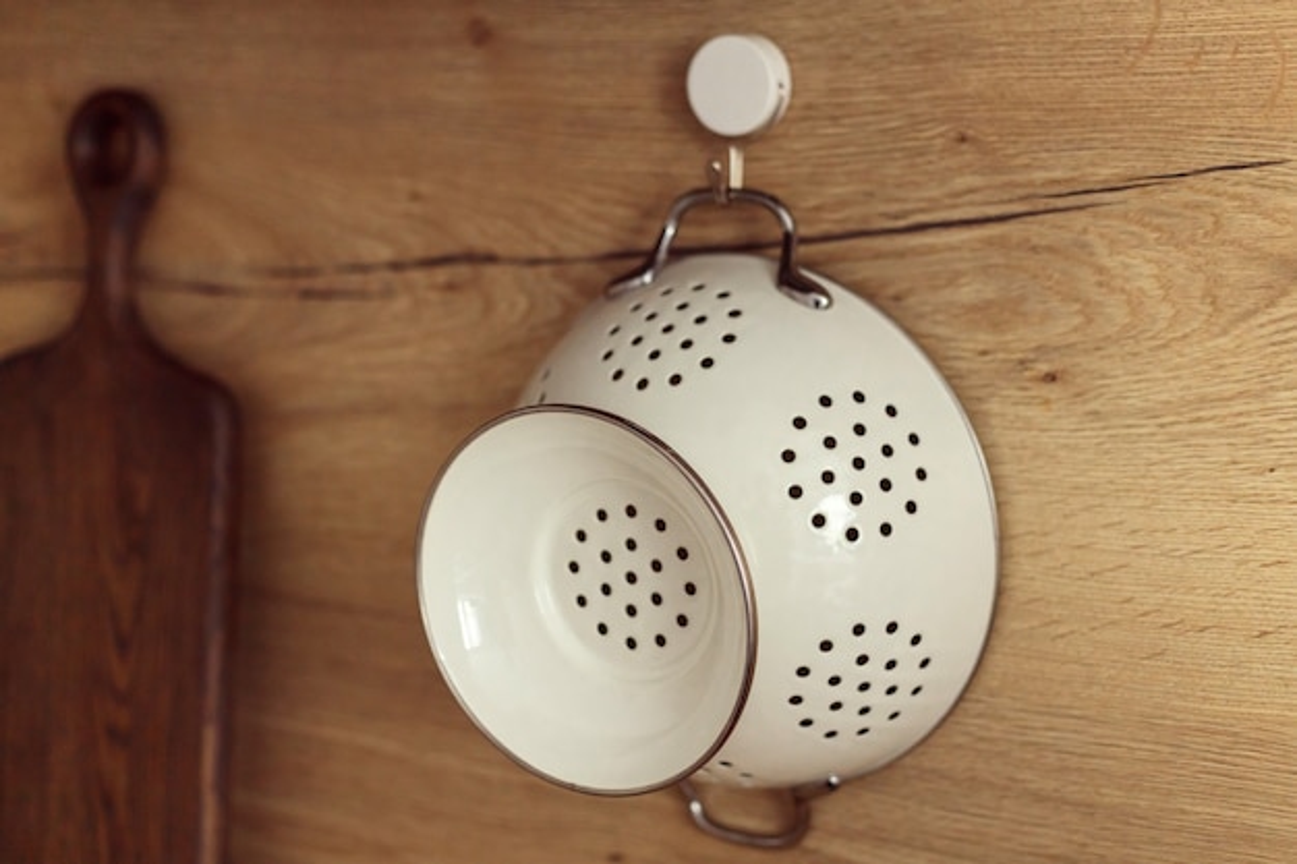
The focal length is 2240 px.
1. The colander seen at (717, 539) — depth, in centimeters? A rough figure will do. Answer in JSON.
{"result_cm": 85}
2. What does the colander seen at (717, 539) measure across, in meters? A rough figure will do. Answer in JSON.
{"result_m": 0.23}
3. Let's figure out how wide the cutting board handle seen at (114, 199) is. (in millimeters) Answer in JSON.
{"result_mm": 38}
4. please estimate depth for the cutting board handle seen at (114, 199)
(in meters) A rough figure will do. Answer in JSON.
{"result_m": 1.12}
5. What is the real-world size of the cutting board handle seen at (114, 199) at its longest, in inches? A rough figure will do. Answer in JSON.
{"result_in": 5}
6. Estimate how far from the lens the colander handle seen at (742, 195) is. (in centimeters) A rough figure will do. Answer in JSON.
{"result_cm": 94}
